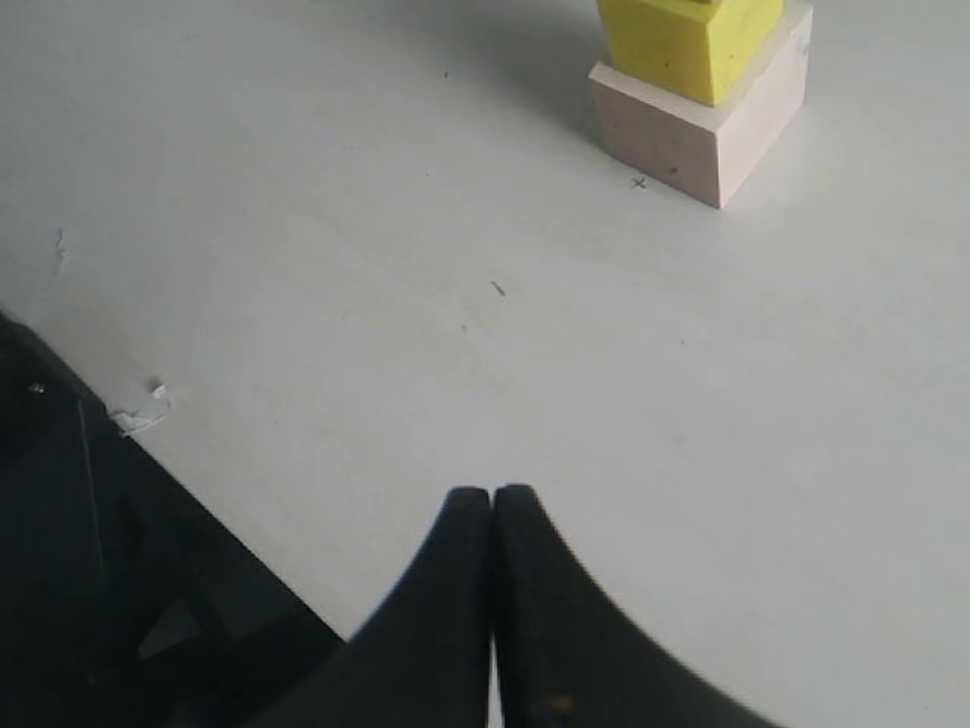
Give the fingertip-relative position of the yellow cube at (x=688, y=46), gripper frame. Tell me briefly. 94 mm to the right, 78 mm up and 261 mm forward in the gripper frame.
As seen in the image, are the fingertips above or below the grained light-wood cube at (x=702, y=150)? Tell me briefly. In the image, the fingertips are below the grained light-wood cube at (x=702, y=150).
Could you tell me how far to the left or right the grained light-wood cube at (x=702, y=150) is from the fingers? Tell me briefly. About 116 mm to the right, I think.
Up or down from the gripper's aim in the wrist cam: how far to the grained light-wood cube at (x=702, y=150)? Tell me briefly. You need 28 mm up.
